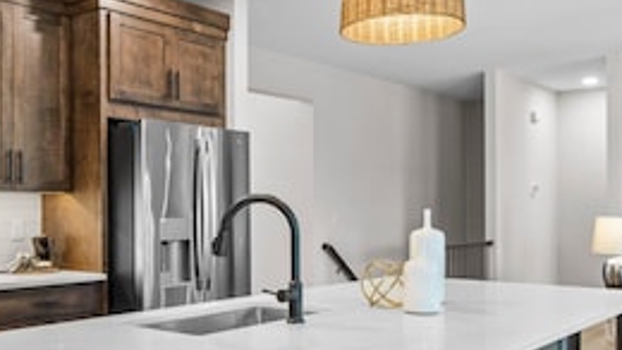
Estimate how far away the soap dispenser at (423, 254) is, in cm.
226.8
